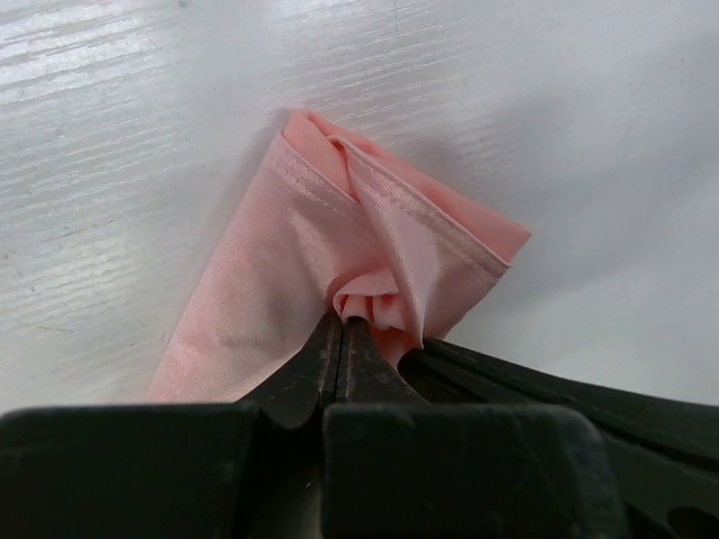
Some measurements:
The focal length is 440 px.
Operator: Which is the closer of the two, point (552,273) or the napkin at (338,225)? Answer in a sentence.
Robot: The closer one is the napkin at (338,225).
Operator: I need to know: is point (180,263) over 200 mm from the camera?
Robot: No.
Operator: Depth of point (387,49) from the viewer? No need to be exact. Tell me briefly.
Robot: Maybe 122 mm.
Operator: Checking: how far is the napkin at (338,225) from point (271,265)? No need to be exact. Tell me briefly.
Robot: Close to 25 mm.
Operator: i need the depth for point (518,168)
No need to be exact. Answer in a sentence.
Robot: Its depth is about 153 mm.
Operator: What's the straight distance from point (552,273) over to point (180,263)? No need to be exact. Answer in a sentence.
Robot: It comes to 145 mm.
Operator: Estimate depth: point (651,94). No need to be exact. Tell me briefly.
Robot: Depth: 154 mm.
